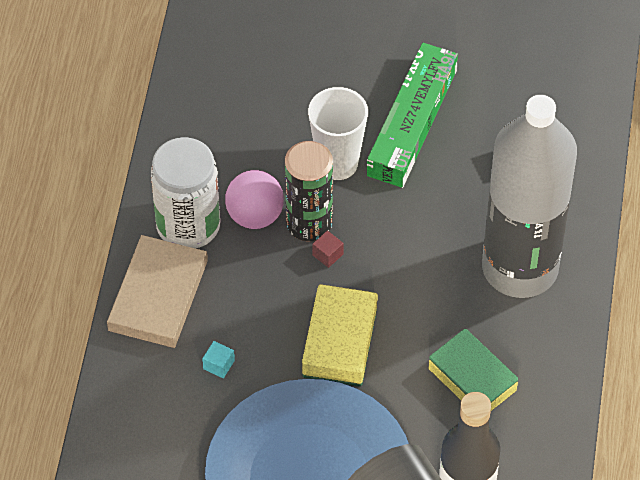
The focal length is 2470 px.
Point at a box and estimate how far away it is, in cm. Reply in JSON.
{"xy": [157, 291], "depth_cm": 276.5}
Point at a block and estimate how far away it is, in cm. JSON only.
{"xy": [327, 249], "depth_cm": 279.0}
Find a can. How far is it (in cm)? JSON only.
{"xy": [308, 190], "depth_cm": 273.1}
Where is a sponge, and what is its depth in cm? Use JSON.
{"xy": [339, 335], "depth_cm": 272.0}
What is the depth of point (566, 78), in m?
2.948
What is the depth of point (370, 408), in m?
2.691
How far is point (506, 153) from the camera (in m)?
2.591
